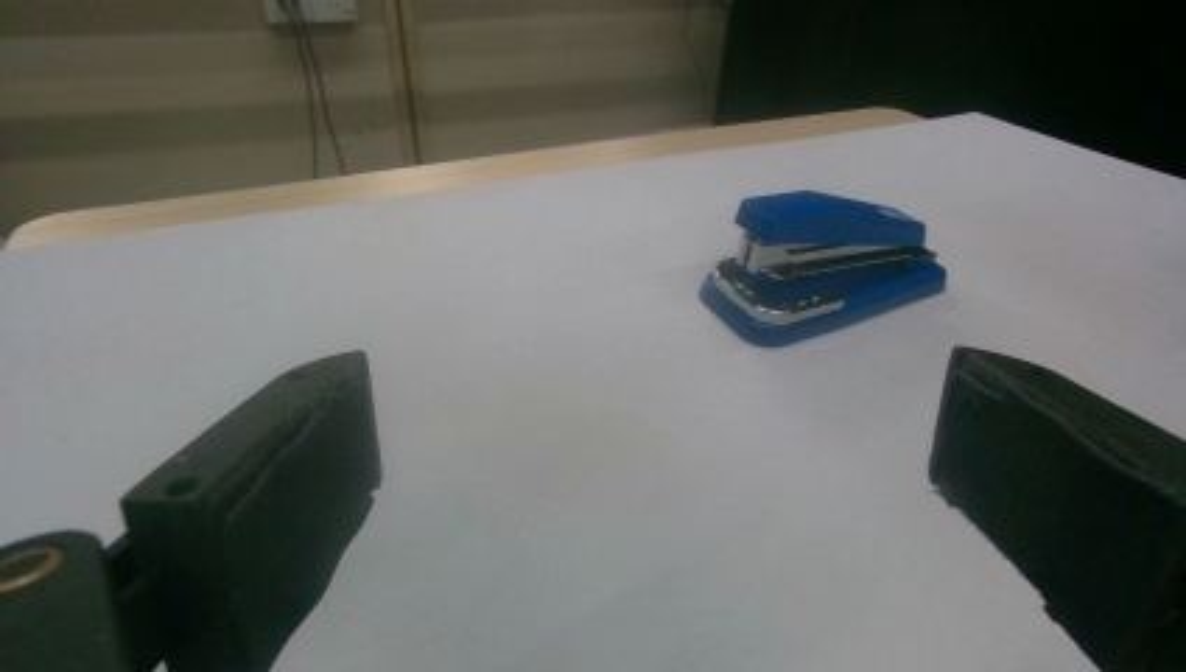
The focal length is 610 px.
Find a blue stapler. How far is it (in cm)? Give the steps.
Location: (834, 261)
Endpoints: (700, 294), (918, 221)
Span in pixels = sqrt((918 - 700)**2 + (294 - 221)**2) = 230 px
Real span ~ 11.7 cm
Depth = focal length * real span / span in pixels = 610 * 11.7 / 230 = 31.0 cm
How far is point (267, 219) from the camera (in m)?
0.36
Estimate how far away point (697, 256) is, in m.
0.35
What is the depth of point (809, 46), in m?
1.19
